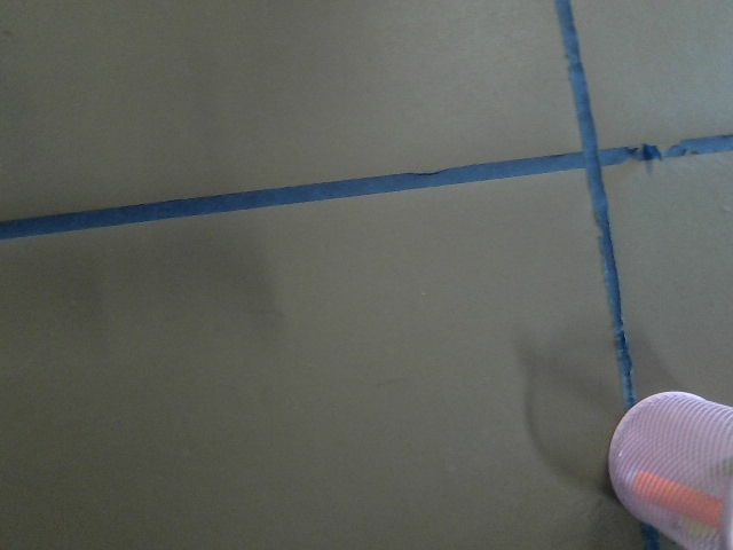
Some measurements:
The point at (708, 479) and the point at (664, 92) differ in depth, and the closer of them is the point at (708, 479).
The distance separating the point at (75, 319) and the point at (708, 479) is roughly 330 mm.
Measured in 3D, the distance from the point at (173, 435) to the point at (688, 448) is 269 mm.
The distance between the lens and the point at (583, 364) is 316 mm.
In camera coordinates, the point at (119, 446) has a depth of 295 mm.
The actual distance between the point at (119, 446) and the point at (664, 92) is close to 383 mm.
